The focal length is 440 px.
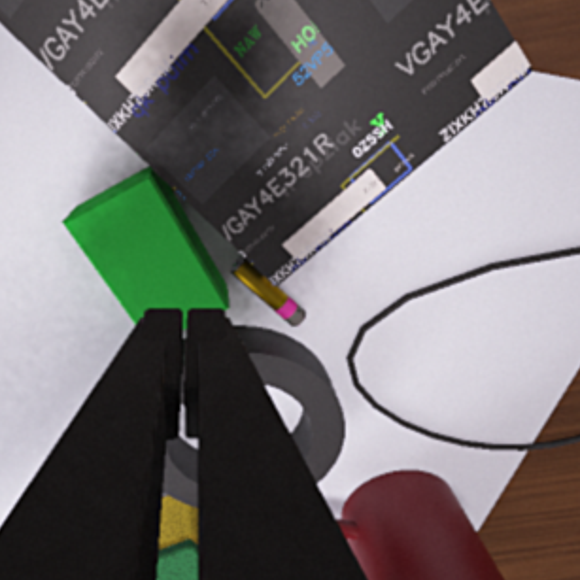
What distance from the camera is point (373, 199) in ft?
0.602

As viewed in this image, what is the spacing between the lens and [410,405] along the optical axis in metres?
0.270

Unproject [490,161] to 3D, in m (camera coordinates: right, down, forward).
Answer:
(0.085, -0.058, 0.208)

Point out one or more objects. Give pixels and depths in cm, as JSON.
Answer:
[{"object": "battery", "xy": [269, 291], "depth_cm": 20.7}, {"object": "block", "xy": [146, 248], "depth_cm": 17.1}]

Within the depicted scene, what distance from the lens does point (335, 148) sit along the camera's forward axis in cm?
17.1

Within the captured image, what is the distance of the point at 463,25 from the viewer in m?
0.159

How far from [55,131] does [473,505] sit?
0.335 meters

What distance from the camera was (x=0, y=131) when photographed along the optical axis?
0.161m

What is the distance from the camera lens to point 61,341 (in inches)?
8.28

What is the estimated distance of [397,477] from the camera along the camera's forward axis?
11.40 inches

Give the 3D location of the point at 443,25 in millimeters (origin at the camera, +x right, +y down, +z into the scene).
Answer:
(51, -92, 158)

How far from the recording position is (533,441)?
30.0cm
